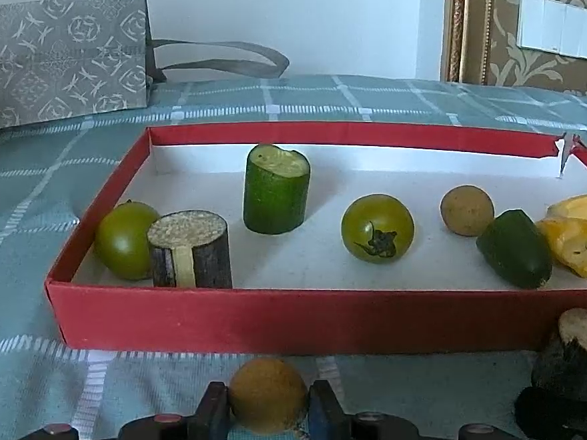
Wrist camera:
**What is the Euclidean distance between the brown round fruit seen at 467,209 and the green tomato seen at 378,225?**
3 in

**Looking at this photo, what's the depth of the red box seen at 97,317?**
7 in

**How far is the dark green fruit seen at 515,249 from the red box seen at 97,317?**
7 in

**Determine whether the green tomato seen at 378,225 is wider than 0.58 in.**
yep

